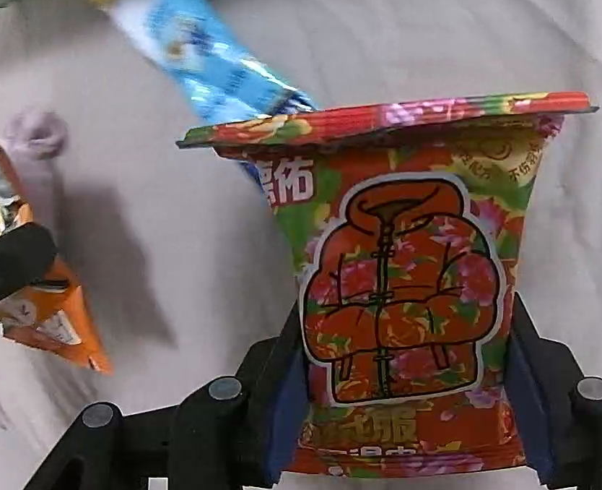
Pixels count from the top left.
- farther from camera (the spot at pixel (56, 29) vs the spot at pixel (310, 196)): the spot at pixel (56, 29)
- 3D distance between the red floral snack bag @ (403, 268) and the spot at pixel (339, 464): 0.05 metres
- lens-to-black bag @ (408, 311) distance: not in frame
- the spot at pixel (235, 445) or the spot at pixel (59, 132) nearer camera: the spot at pixel (235, 445)
